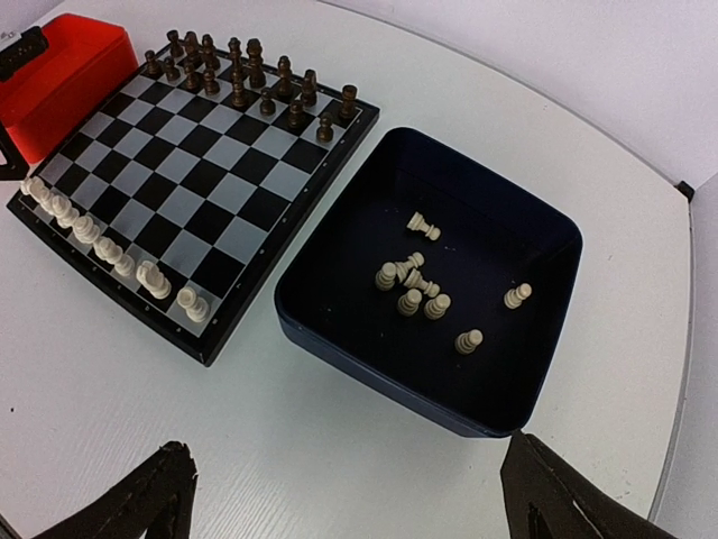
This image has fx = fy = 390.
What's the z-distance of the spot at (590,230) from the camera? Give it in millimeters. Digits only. 350
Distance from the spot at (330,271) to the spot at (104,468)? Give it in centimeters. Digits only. 23.7
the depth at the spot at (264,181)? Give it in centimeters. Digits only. 31.2
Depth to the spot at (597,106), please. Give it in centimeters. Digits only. 42.9
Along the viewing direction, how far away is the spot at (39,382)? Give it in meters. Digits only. 0.237
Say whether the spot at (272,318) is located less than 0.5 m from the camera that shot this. Yep.
